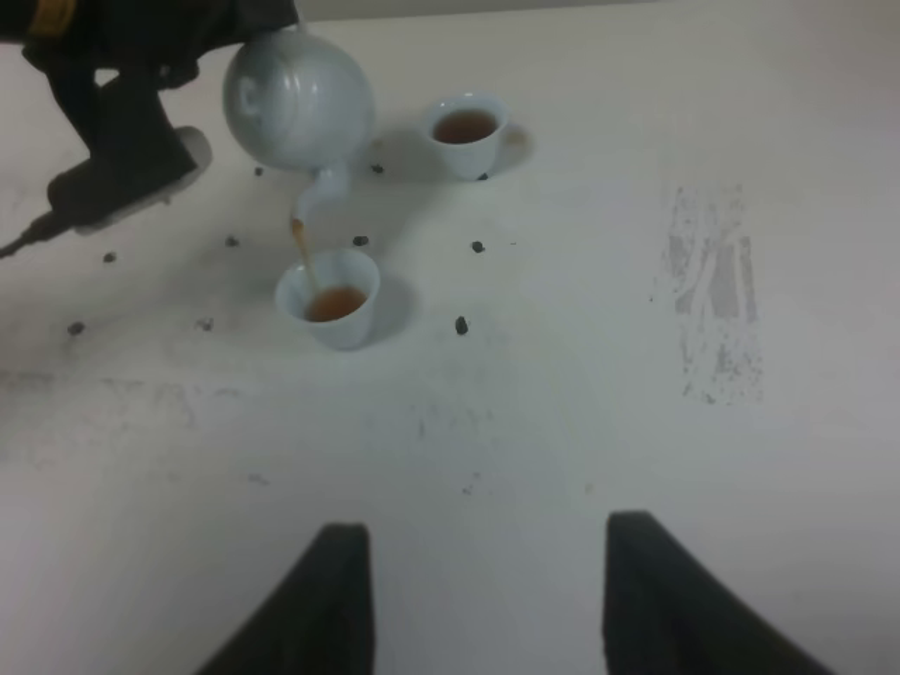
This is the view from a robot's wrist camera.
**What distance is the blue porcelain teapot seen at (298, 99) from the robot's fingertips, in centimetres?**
33.0 cm

